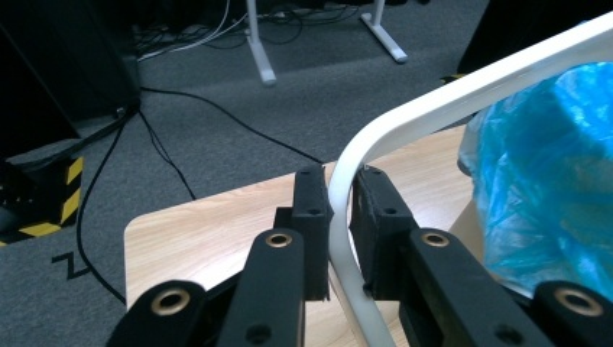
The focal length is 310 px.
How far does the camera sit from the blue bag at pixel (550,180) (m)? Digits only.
0.180

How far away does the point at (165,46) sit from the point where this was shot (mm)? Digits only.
1725

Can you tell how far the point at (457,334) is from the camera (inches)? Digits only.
2.0

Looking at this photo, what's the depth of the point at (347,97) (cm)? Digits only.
154.2

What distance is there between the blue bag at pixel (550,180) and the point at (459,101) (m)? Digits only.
0.113

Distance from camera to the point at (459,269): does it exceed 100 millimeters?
No

